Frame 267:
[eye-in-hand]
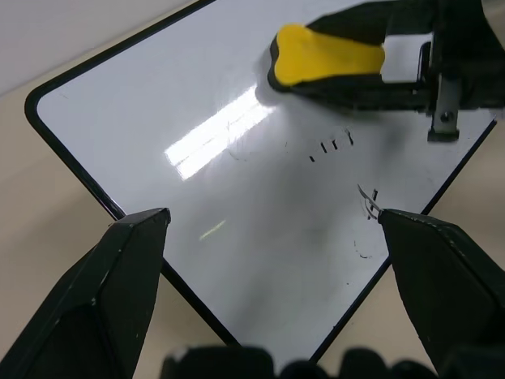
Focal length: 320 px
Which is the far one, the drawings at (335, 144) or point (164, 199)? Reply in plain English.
Looks like the drawings at (335, 144).

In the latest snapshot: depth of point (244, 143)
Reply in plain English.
It's roughly 16.8 cm from the lens.

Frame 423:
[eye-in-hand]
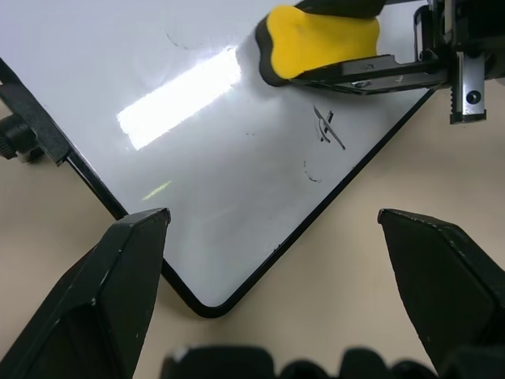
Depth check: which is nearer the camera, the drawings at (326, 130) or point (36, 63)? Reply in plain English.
Point (36, 63), it seems.

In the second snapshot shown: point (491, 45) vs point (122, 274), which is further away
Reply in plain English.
It's point (491, 45).

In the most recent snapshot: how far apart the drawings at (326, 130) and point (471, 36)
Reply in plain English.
About 7.7 cm, straight-line.

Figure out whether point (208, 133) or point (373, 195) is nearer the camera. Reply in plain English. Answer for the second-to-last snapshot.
Point (208, 133) is closest.

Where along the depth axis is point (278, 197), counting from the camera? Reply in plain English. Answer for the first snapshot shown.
Roughly 16.9 cm from the viewpoint.

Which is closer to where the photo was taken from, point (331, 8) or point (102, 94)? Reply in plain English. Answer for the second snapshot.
point (102, 94)

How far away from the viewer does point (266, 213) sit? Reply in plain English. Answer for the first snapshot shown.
That's 16.5 cm.

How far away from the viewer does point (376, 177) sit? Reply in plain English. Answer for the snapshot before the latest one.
Its depth is about 19.0 cm.

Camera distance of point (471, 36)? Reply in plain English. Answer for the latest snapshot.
About 13.8 cm from the camera.

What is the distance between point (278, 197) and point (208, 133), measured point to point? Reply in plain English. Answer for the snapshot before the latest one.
Somewhere around 4.9 cm.

